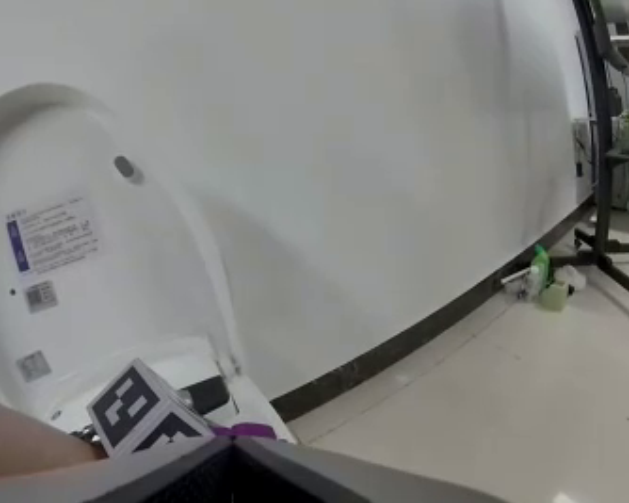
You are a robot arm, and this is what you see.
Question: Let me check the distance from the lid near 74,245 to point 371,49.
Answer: around 35.1 in

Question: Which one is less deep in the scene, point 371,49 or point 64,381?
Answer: point 64,381

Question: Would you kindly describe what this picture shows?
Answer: A wide-angle view shows a raised white toilet lid with printed labels against a pale wall, a cube with black-and-white markers in the foreground, and some bottles on the tiled floor in the distance.

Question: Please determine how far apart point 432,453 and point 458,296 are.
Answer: around 22.0 in

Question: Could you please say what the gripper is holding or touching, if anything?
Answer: It's not clear from this view.

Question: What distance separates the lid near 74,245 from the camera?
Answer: around 12.5 in

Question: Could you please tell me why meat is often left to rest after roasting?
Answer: Resting helps the meat keep more of its juices when it is sliced.

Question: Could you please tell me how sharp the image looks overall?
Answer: Somewhat soft and slightly blurry.

